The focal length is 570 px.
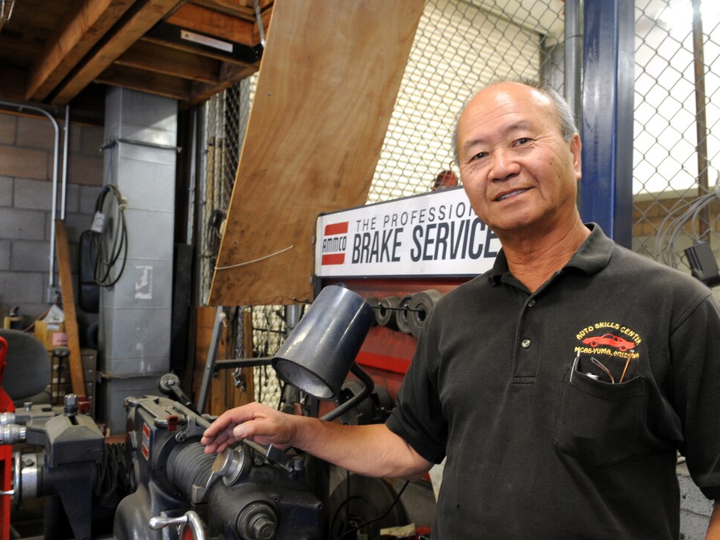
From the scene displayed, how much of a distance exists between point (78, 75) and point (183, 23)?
962 millimetres

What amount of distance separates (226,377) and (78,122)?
2.62 metres

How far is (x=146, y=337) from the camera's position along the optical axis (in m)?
4.38

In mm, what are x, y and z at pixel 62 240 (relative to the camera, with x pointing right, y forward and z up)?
(-2387, 4509, 234)

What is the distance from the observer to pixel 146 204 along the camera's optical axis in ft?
14.5

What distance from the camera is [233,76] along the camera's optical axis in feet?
13.8

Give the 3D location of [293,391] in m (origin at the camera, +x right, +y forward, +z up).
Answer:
(-0.26, 2.25, -0.48)

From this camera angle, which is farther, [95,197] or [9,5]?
[95,197]

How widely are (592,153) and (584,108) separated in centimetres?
12

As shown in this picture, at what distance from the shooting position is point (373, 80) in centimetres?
222

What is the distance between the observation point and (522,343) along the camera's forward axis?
3.19 ft

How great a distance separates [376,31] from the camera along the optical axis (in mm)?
2101

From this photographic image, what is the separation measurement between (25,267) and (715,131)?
5.69 metres

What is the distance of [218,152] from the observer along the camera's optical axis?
4.76 metres

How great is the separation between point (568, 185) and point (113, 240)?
403 centimetres

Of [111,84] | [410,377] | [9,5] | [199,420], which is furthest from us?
[111,84]

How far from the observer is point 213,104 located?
487cm

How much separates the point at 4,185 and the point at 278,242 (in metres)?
3.38

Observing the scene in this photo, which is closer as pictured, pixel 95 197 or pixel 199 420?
pixel 199 420

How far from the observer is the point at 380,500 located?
6.78ft

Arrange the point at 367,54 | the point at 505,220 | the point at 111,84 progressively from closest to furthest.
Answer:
the point at 505,220 → the point at 367,54 → the point at 111,84

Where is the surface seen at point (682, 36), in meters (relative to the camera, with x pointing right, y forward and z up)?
(2.59, 4.60, 1.87)

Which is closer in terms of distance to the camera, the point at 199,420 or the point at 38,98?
the point at 199,420
